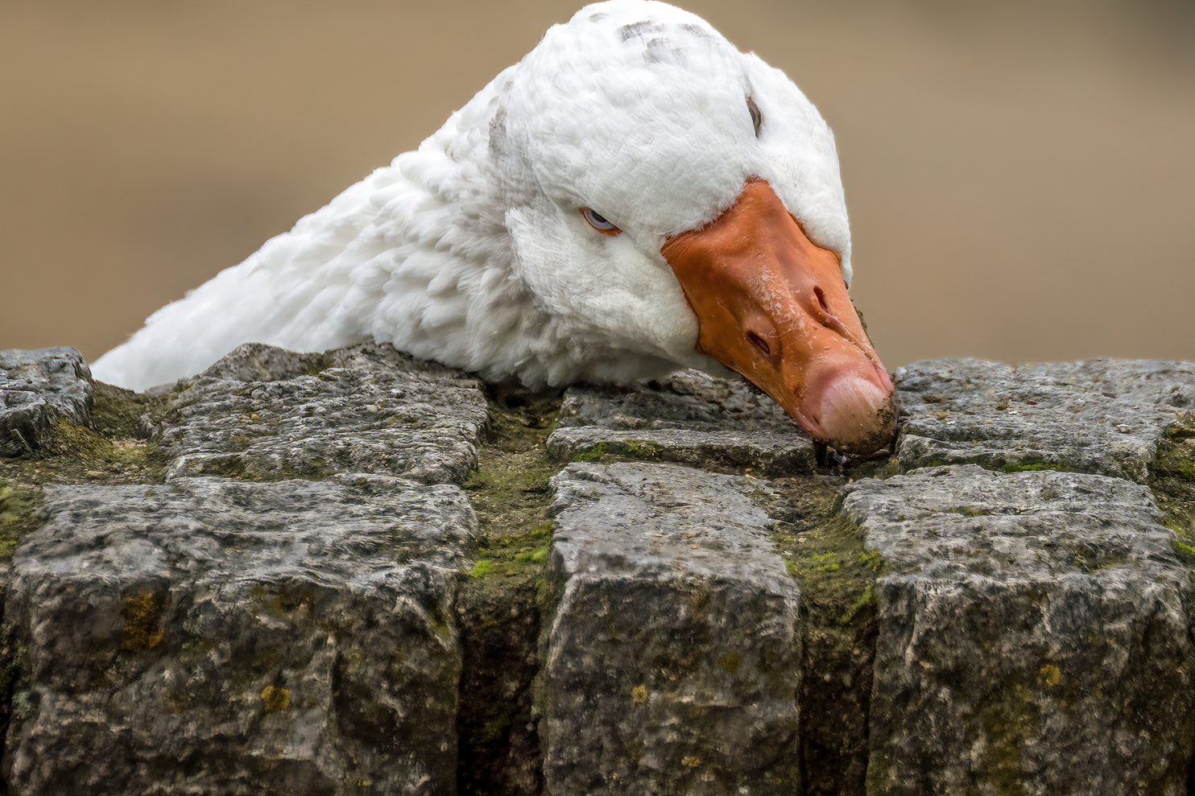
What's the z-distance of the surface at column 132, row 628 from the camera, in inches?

15.5

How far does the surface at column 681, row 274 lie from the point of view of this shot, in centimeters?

52.4

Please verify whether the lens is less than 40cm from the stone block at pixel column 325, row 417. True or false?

false

